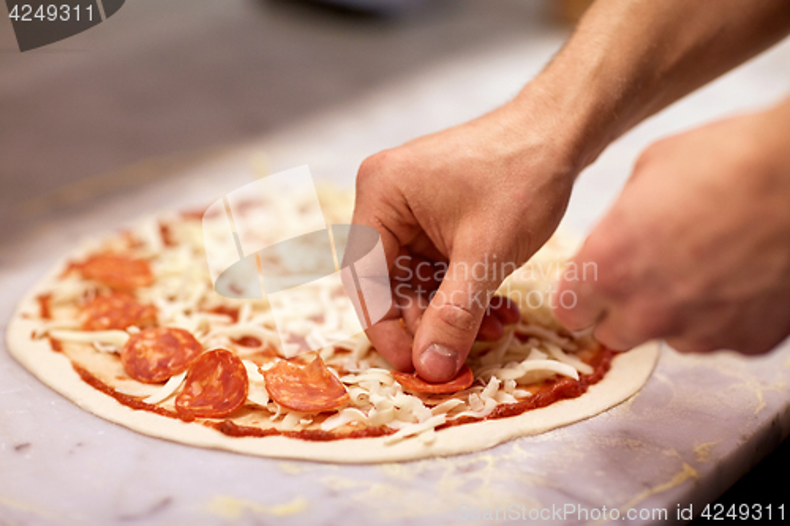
The distance between the lens and the pizza dough at <319, 450> is 0.476 metres.
The raw pizza at <312, 400> appears at a camera distance of 0.491 metres.
The depth of pixel <56, 10> is 0.509 metres.
Measured from the camera, the farther of the pepperoni slice on pizza at <305, 386> and pixel <760, 245> is the pepperoni slice on pizza at <305, 386>.
The camera depth at pixel <163, 67> is 0.744 metres.
Measured from the camera, pixel <474, 184> is 0.496 metres away.
